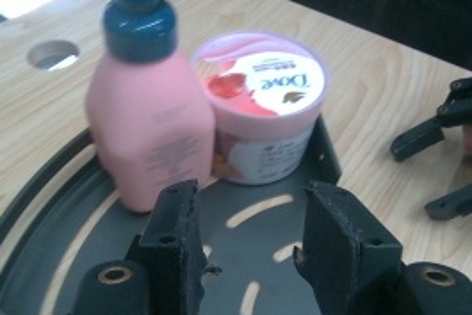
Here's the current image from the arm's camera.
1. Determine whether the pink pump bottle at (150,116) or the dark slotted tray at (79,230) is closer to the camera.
the pink pump bottle
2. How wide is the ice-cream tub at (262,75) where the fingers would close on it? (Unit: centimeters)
~7.4 centimeters
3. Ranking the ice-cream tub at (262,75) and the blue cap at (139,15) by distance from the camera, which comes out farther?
the ice-cream tub
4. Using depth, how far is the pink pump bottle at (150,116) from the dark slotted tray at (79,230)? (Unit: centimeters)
~10.5 centimeters
